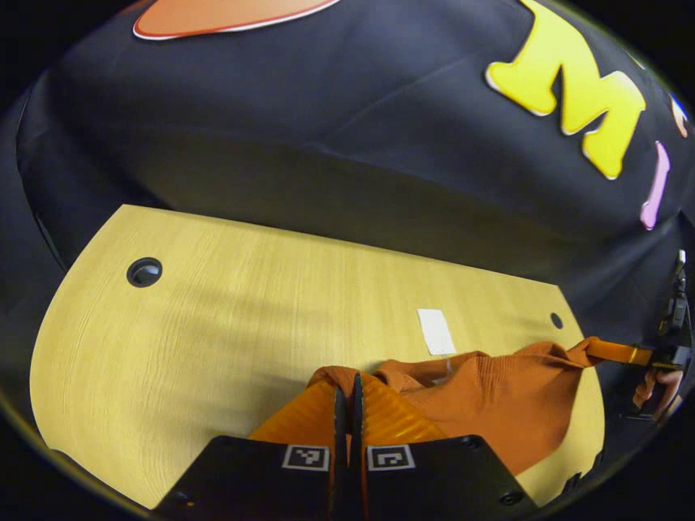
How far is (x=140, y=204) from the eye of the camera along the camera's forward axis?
301mm

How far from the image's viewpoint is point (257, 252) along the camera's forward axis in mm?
335

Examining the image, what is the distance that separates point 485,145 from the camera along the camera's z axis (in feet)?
0.79

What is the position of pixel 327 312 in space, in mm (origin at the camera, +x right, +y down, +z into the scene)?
(-25, 73, 315)

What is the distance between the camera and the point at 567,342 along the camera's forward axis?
41.6cm

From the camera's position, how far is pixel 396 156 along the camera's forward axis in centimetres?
25.9

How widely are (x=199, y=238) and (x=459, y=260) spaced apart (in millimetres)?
427

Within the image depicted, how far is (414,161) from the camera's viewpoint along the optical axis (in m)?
0.26

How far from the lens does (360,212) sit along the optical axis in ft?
1.10

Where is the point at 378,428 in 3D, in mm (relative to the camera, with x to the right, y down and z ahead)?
(12, 75, 81)

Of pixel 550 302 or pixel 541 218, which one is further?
pixel 550 302

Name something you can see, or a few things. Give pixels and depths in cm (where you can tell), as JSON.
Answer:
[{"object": "garment", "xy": [486, 398]}, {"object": "table", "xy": [202, 338], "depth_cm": 23.4}]

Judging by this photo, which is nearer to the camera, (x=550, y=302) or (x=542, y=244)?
(x=542, y=244)

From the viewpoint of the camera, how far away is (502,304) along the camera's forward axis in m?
0.43

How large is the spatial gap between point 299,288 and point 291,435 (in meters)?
0.25

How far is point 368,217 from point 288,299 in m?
0.16

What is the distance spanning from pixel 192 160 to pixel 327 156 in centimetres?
16.0

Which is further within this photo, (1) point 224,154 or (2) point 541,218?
(2) point 541,218
